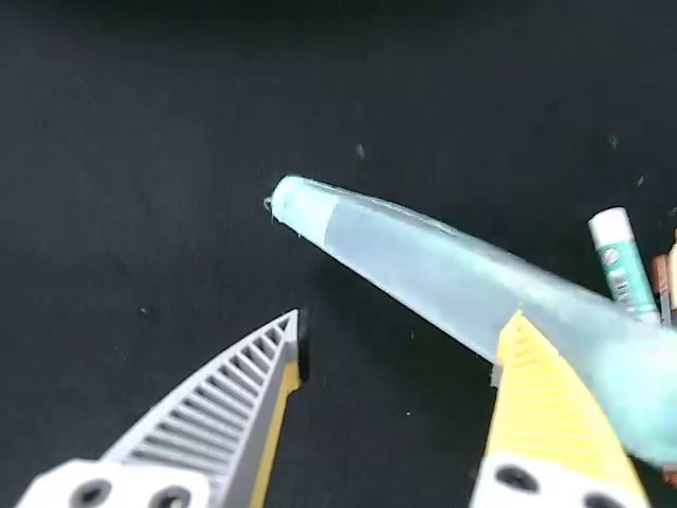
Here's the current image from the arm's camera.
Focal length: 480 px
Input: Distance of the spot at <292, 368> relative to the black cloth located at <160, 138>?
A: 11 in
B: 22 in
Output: A
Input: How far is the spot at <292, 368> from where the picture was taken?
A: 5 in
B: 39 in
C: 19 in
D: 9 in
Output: A
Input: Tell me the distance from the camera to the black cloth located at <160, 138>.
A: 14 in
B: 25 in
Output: A
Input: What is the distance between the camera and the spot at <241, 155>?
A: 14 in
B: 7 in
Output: A
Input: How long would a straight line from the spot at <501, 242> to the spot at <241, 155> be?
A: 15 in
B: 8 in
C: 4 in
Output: B
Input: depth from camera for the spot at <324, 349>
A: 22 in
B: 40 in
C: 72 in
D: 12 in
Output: D
